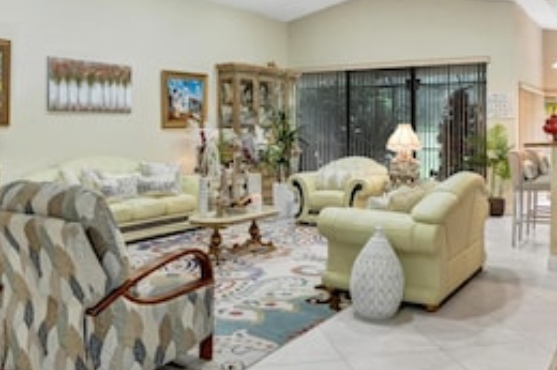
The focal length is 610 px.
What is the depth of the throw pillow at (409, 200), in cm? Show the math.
Endpoints: (389, 195), (430, 190)
Real size ~ 33.5 cm
Size in the image = sqrt((430 - 389)**2 + (195 - 190)**2) = 41 px
Depth = focal length * real size / size in the image = 610 * 33.5 / 41 = 498.4 cm
